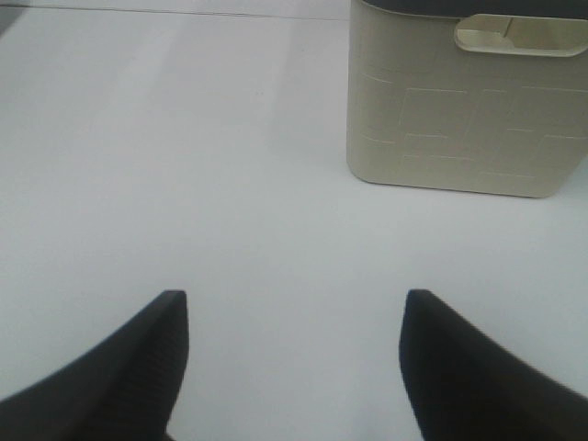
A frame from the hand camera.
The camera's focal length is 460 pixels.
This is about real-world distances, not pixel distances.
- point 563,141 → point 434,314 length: 0.363 m.
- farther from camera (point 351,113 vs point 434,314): Point 351,113.
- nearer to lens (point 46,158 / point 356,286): Point 356,286.
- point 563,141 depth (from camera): 0.395 m.
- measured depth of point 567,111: 0.368 m.
